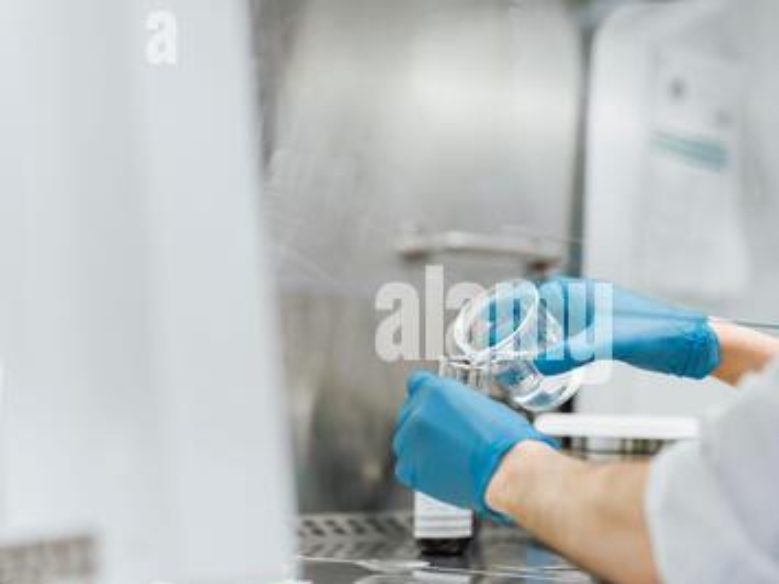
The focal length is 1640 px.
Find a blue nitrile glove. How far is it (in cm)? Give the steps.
Pixel: (626, 330)
Endpoints: (547, 306), (718, 352)
Size in the image = √((718 - 547)² + (352 - 306)²) = 177 px
True size ≈ 15.0 cm
Depth = focal length · true size / size in the image = 1640 · 15.0 / 177 = 139.0 cm
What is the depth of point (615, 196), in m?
1.76
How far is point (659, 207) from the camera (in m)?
1.81
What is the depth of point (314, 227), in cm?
159.2
